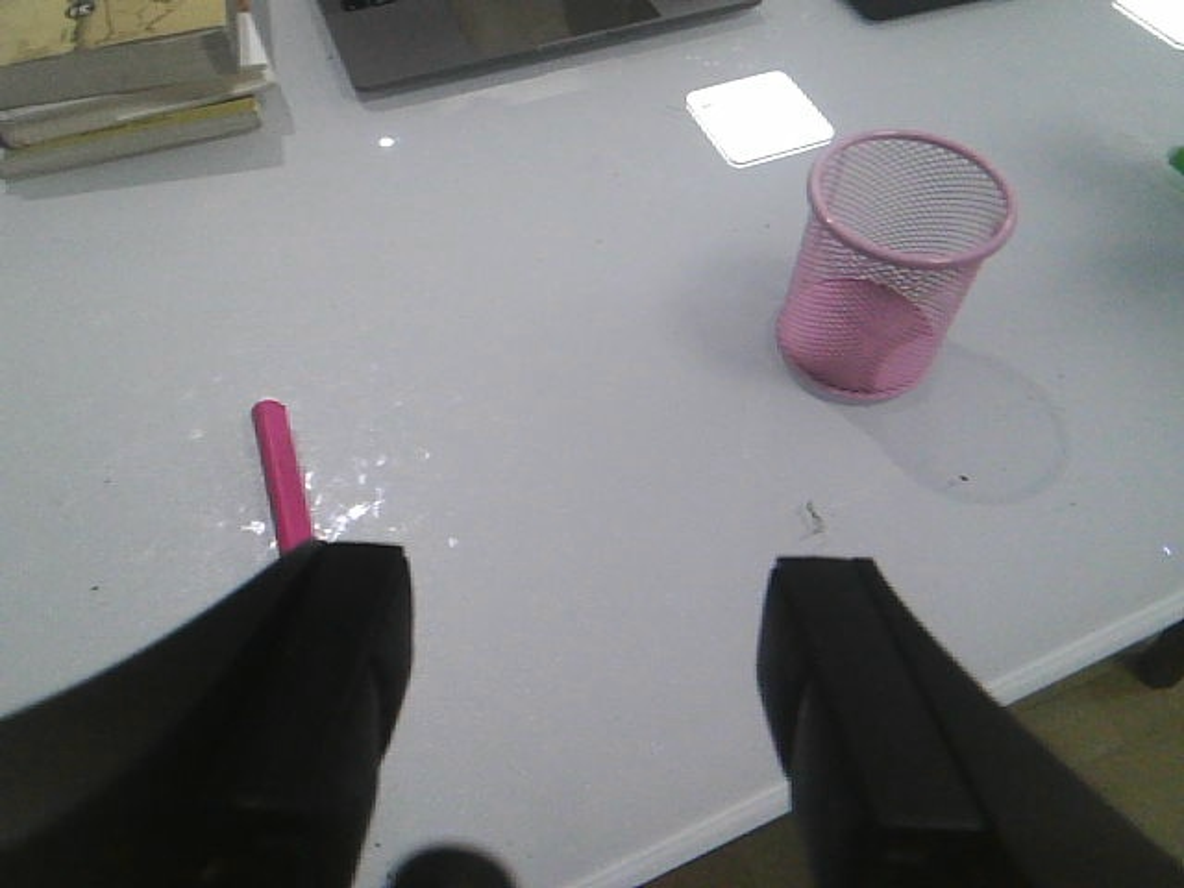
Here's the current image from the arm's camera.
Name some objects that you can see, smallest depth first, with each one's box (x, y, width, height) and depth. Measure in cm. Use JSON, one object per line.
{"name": "pink pen", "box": [252, 400, 61, 153], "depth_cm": 40.7}
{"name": "pink mesh pen holder", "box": [777, 131, 239, 270], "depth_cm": 44.8}
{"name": "book", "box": [0, 0, 239, 107], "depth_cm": 52.0}
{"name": "book", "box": [0, 11, 274, 137], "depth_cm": 53.8}
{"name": "book", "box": [0, 96, 261, 83], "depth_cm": 57.0}

